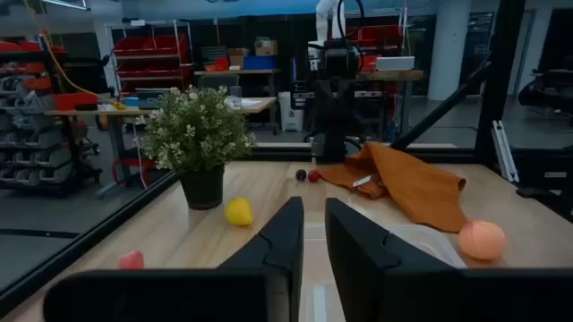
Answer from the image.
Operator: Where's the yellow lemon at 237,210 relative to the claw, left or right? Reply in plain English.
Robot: The yellow lemon at 237,210 lies to the gripper's left.
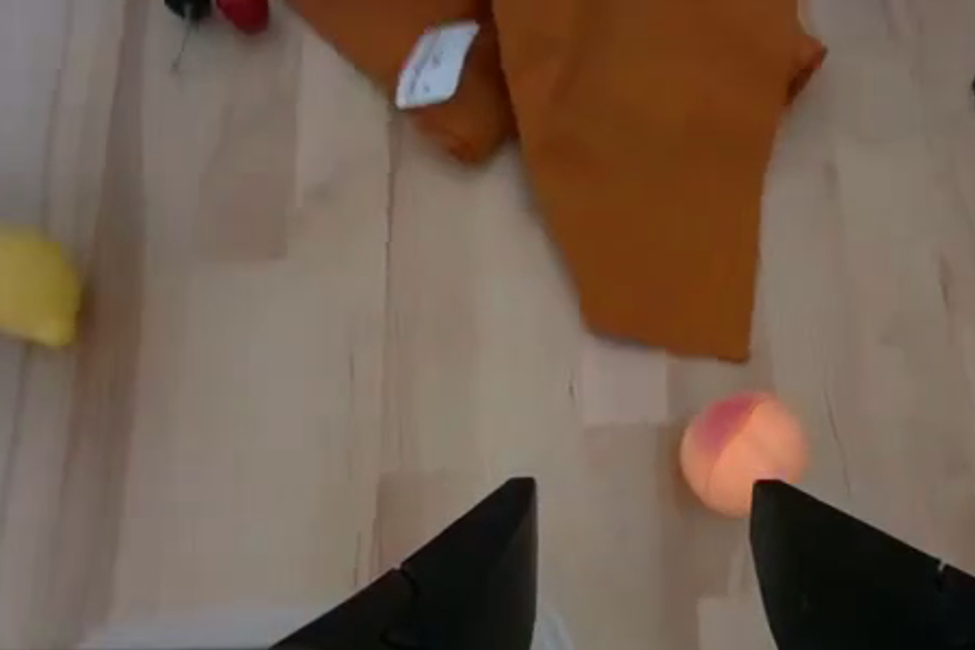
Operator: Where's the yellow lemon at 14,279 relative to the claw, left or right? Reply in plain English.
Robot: The yellow lemon at 14,279 lies to the gripper's left.
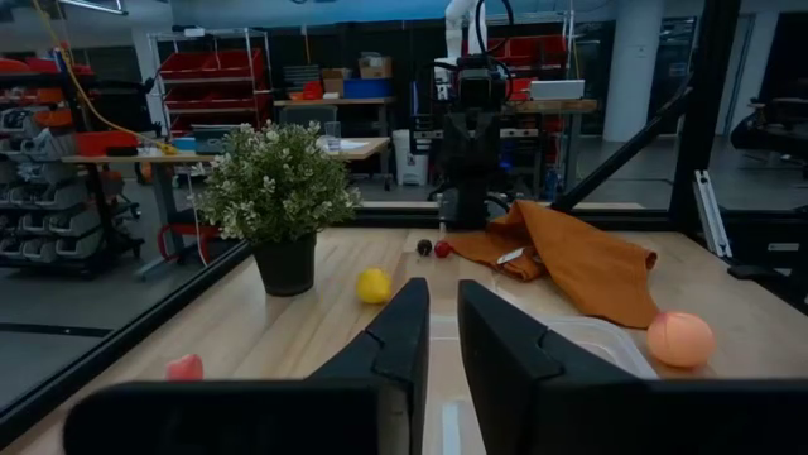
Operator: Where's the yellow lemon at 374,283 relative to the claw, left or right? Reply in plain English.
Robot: The yellow lemon at 374,283 lies to the gripper's left.
